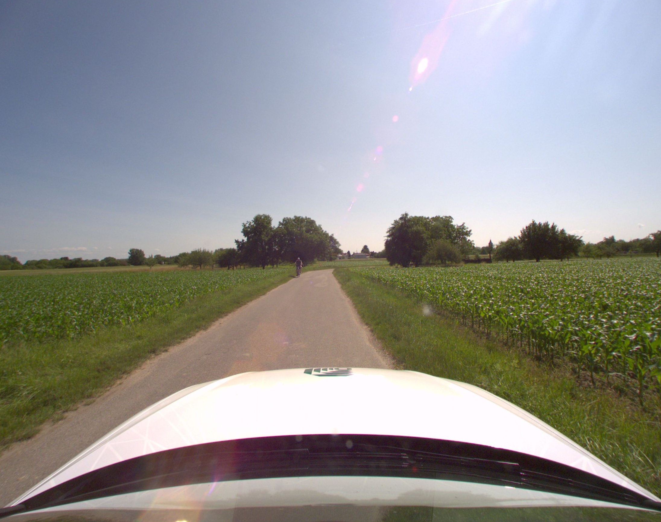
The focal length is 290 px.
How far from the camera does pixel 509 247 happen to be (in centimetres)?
6625

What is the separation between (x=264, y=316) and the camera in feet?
26.9

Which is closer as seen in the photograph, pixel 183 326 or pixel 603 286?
pixel 183 326

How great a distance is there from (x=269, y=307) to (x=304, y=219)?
62616 mm

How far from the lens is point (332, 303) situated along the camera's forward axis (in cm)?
1038

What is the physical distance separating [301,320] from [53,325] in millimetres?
7864

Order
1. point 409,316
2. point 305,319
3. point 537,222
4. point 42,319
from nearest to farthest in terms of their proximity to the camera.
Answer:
1. point 409,316
2. point 305,319
3. point 42,319
4. point 537,222

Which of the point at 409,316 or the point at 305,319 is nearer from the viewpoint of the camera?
the point at 409,316

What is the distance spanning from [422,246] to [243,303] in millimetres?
46387

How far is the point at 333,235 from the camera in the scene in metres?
71.6

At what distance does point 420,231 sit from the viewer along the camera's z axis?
53.8 m

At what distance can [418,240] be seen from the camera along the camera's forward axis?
175 feet

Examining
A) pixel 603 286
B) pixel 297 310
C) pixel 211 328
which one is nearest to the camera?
pixel 211 328

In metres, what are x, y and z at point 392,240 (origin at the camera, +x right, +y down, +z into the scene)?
(11.29, -3.62, 53.89)

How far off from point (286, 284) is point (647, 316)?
629 inches

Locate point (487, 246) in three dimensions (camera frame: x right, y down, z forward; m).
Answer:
(35.25, -3.13, 67.00)

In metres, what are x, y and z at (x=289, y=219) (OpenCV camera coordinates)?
(-10.00, -9.85, 70.68)

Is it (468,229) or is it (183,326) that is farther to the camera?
(468,229)

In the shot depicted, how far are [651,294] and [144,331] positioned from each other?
16994 mm

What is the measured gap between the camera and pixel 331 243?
72.4 m

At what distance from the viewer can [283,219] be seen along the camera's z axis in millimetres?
71044

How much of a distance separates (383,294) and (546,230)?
69068mm

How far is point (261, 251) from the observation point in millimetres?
67789
